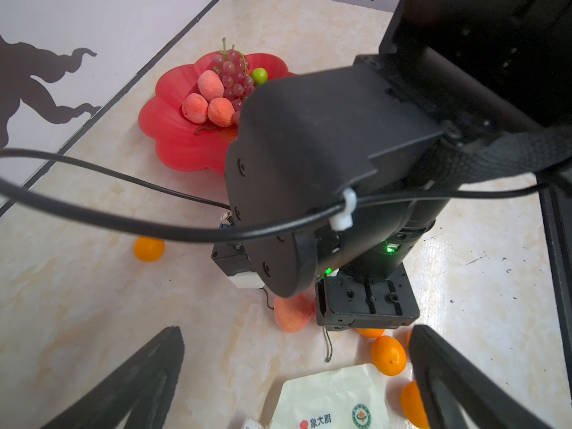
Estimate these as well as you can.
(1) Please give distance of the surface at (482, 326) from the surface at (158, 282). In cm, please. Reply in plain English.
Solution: I'd say 37.8 cm.
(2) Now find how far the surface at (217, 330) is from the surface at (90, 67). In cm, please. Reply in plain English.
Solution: Around 47.5 cm, point to point.
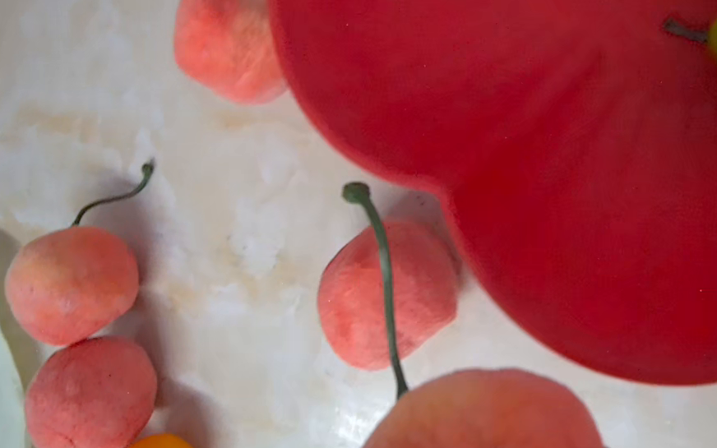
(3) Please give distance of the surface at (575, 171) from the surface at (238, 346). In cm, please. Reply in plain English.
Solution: I'd say 15.1 cm.
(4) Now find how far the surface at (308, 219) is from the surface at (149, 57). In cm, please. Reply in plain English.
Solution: Around 9.7 cm, point to point.
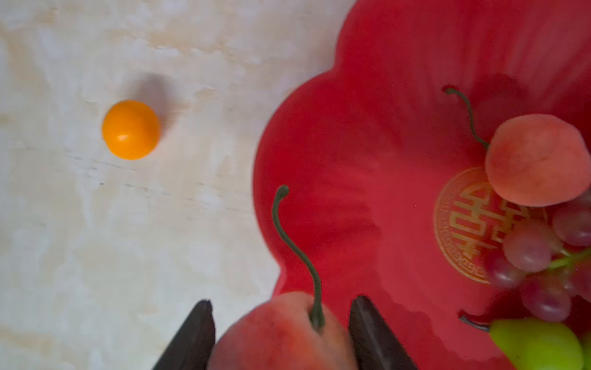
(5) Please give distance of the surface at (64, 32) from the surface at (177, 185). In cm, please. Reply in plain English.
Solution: I'd say 13.0 cm.
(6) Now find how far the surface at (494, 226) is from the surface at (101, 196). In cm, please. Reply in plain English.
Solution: Around 23.6 cm, point to point.
